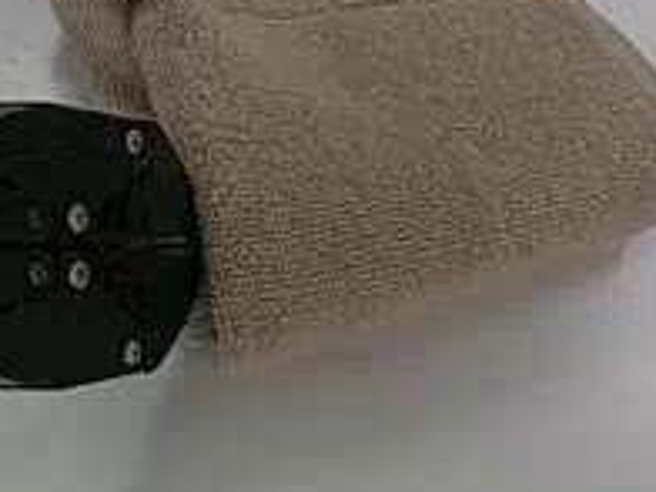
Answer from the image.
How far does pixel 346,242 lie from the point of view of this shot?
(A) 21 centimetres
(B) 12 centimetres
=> (A)
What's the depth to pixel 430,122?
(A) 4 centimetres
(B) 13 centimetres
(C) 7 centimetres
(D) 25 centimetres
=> (D)
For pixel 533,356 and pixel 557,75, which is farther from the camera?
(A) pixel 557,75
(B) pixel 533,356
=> (A)
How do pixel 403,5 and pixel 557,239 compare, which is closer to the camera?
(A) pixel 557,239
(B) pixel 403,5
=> (A)
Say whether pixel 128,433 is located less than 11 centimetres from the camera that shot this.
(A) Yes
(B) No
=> (B)
